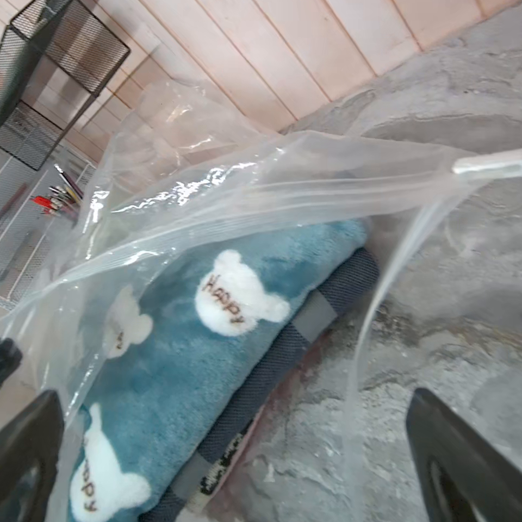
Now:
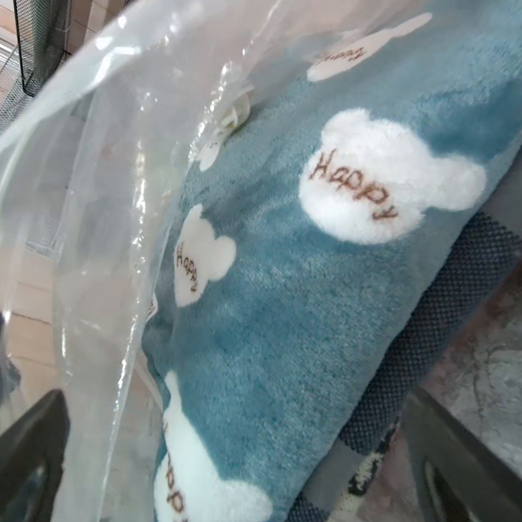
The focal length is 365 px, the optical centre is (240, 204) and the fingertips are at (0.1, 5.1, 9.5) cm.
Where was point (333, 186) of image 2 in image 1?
[213, 298]
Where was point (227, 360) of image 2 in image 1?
[136, 397]
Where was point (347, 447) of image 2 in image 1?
[201, 457]
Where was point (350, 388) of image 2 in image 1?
[206, 418]
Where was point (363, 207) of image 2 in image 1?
[226, 315]
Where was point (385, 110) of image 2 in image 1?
[248, 259]
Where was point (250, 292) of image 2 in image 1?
[157, 355]
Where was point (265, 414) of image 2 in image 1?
[155, 431]
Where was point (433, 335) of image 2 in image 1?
[258, 390]
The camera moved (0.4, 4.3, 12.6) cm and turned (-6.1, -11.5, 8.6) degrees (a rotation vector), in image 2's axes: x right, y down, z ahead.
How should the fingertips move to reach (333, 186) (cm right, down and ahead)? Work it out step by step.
Same point in image 1: (213, 298)
Lens distortion: small, but non-square pixels can throw off triangulation
Depth ≈ 16.2 cm
Right of the camera = (x - centre x) × depth / focal length = (333 - 240) × 16.2 / 365 = 4.1 cm
Down from the camera = (y - centre y) × depth / focal length = (186 - 204) × 16.2 / 365 = -0.8 cm
Offset = (right, down, depth) - fingertips = (4.1, -0.8, 16.2) - (0.1, 5.1, 9.5) = (4.0, -5.9, 6.7) cm
Between the fingers? no
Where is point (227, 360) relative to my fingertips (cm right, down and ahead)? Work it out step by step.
Same point in image 1: (136, 397)
Lens distortion: small, but non-square pixels can throw off triangulation
Depth ≈ 17.1 cm
Right of the camera ≈ -0.6 cm
Down from the camera ≈ 6.9 cm
Offset = (right, down, depth) - fingertips = (-0.6, 6.9, 17.1) - (0.1, 5.1, 9.5) = (-0.7, 1.8, 7.6) cm
Between the fingers? no
